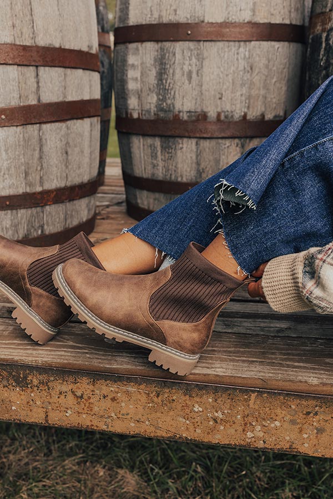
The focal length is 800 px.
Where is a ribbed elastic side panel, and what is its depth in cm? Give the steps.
Location: (187, 294)
Endpoints: (149, 308), (235, 288)
Size in pixels = √((235 − 149)² + (308 − 288)²) = 88 px
True size ≈ 13.9 cm
Distance = focal length × true size ÷ size in pixels = 800 × 13.9 ÷ 88 = 126.4 cm
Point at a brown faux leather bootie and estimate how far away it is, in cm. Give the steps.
Location: (151, 306)
Endpoints: (60, 294), (218, 312)
Size in pixels = √((218 − 60)² + (312 − 294)²) = 159 px
True size ≈ 25.1 cm
Distance = focal length × true size ÷ size in pixels = 800 × 25.1 ÷ 159 = 126.3 cm
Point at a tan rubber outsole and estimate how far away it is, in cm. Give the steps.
Location: (121, 335)
Endpoints: (52, 277), (190, 371)
Size in pixels = √((190 − 52)² + (371 − 277)²) = 167 px
True size ≈ 26.3 cm
Distance = focal length × true size ÷ size in pixels = 800 × 26.3 ÷ 167 = 126.0 cm
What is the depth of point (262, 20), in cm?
184.2
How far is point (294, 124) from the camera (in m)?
1.249
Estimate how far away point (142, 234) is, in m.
1.440
